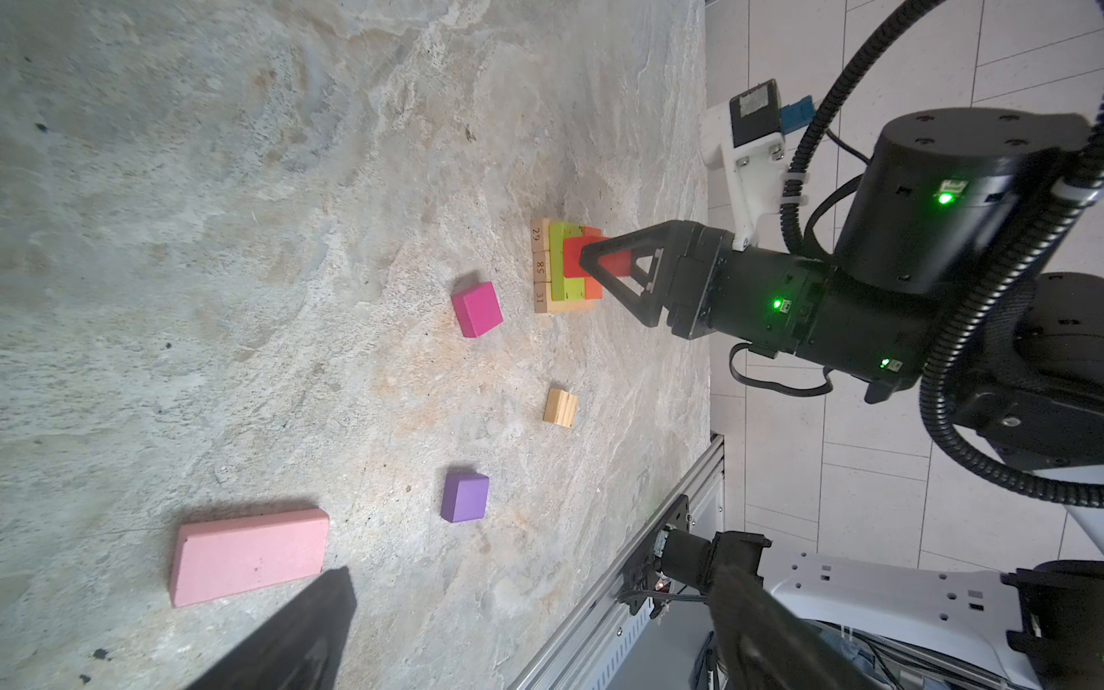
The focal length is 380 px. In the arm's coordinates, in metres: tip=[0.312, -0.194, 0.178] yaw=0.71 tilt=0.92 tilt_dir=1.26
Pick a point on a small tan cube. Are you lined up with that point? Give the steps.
Small tan cube: at (561, 408)
Spot straight below the gripper: (289, 463)
Gap right in the picture ≈ 0.217 m
Gap up in the picture ≈ 0.006 m
Picture right, in the arm's axes = (cos(yaw), sin(yaw)) = (cos(0.71), sin(0.71)) = (0.758, 0.652)
Picture up, in the arm's axes = (-sin(yaw), cos(yaw)) = (-0.652, 0.758)
Move = gap right × picture right + gap up × picture up = 0.217 × (0.758, 0.652) + 0.006 × (-0.652, 0.758) = (0.161, 0.146) m
Goal = tip + move = (0.312, -0.194) + (0.161, 0.146) = (0.473, -0.048) m
Length of the move = √(0.161² + 0.146²) = 0.217 m
Lined up (within 0.02 m)? 0.217 ≥ 0.02, so no
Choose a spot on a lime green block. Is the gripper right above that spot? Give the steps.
Lime green block: at (569, 288)
Spot straight below the gripper: (289, 463)
Gap right in the picture ≈ 0.203 m
Gap up in the picture ≈ 0.105 m
Picture right, in the arm's axes = (cos(yaw), sin(yaw)) = (cos(0.71), sin(0.71)) = (0.758, 0.652)
Picture up, in the arm's axes = (-sin(yaw), cos(yaw)) = (-0.652, 0.758)
Move = gap right × picture right + gap up × picture up = 0.203 × (0.758, 0.652) + 0.105 × (-0.652, 0.758) = (0.085, 0.212) m
Goal = tip + move = (0.312, -0.194) + (0.085, 0.212) = (0.397, 0.018) m
Length of the move = √(0.085² + 0.212²) = 0.228 m
Lined up (within 0.02 m)? 0.228 ≥ 0.02, so no
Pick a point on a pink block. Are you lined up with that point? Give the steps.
Pink block: at (239, 554)
Spot straight below the gripper: (289, 463)
Gap right in the picture ≈ -0.025 m
Gap up in the picture ≈ -0.034 m
Picture right, in the arm's axes = (cos(yaw), sin(yaw)) = (cos(0.71), sin(0.71)) = (0.758, 0.652)
Picture up, in the arm's axes = (-sin(yaw), cos(yaw)) = (-0.652, 0.758)
Move = gap right × picture right + gap up × picture up = -0.025 × (0.758, 0.652) + (-0.034) × (-0.652, 0.758) = (0.003, -0.042) m
Goal = tip + move = (0.312, -0.194) + (0.003, -0.042) = (0.315, -0.236) m
Length of the move = √(0.003² + (-0.042)²) = 0.042 m
Lined up (within 0.02 m)? 0.042 ≥ 0.02, so no
